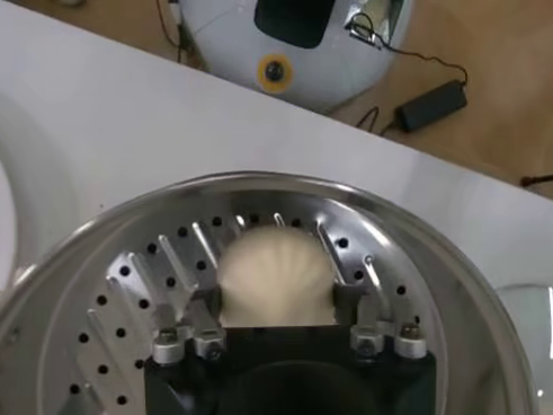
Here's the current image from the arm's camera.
(1) What distance is there between the spot at (297, 137) and the perforated tray @ (132, 296)? Report lengths in meters.
Solution: around 0.236 metres
(2) What distance is there between the spot at (70, 283) and the spot at (37, 86)? Report lengths in meters.
Solution: around 0.240 metres
(3) What distance is there between the spot at (77, 276) and the spot at (51, 298)? Report lengths in meters.
Solution: around 0.018 metres
